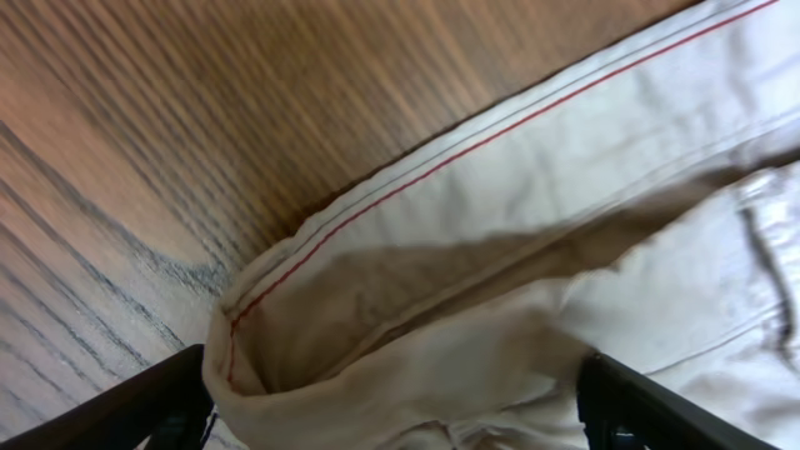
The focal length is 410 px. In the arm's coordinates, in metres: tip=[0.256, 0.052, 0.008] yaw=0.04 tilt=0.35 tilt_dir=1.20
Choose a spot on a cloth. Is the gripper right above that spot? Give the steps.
Cloth: at (518, 250)
Going straight down, the gripper lands at: (397, 369)
Gap right in the picture: about 0.035 m
Gap up in the picture: about 0.026 m
Picture right, in the arm's axes = (cos(yaw), sin(yaw)) = (cos(0.04), sin(0.04)) = (0.999, 0.040)
Picture up, in the arm's axes = (-sin(yaw), cos(yaw)) = (-0.040, 0.999)
Move = gap right * picture right + gap up * picture up = 0.035 * (0.999, 0.040) + 0.026 * (-0.040, 0.999) = (0.034, 0.027) m
Target = tip + move = (0.256, 0.052) + (0.034, 0.027) = (0.290, 0.079) m
Length of the move = sqrt(0.034^2 + 0.027^2) = 0.043 m
Lined up (within 0.02 m)? 0.043 >= 0.02, so no
